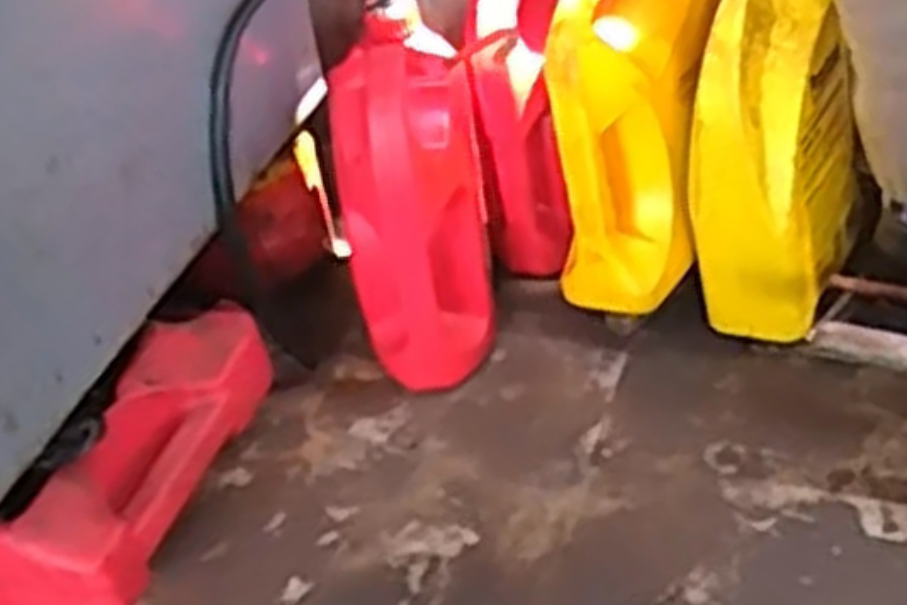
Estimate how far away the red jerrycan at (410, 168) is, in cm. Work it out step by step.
Endpoints: (385, 5), (437, 391)
Real size ≈ 32.9 cm
Size in pixels = sqrt((437 - 385)^2 + (391 - 5)^2) = 389 px
Focal length ≈ 1350 px
Depth = focal length * real size / size in pixels = 1350 * 32.9 / 389 = 114.2 cm
